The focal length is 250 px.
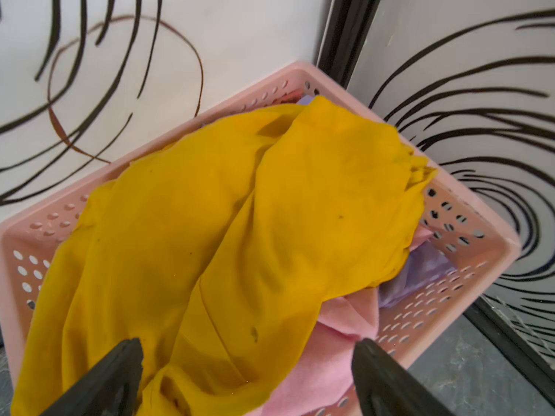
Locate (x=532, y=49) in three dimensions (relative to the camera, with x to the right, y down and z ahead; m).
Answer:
(0.170, -0.100, 0.193)

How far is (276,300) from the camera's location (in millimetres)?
136

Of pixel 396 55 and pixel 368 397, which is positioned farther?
pixel 396 55

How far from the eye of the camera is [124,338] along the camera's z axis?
124 millimetres

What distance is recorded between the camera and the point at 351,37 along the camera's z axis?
258 mm

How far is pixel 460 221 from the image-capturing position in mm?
229

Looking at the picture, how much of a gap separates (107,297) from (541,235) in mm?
343

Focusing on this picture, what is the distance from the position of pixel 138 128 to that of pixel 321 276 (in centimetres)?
19.1

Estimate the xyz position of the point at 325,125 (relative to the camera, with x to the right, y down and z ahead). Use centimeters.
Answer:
(3.3, -5.5, 18.5)

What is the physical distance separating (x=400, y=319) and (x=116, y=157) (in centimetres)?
27.4

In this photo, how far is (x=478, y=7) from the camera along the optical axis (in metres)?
0.200

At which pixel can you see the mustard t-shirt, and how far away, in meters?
[226,227], 0.149 meters

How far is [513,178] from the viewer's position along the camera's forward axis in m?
0.241

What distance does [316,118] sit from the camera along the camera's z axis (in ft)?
0.606

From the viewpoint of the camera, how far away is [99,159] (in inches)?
7.94

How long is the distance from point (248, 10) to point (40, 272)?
0.889 feet

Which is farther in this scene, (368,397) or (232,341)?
(232,341)

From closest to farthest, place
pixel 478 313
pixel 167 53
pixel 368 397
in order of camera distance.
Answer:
pixel 368 397
pixel 167 53
pixel 478 313
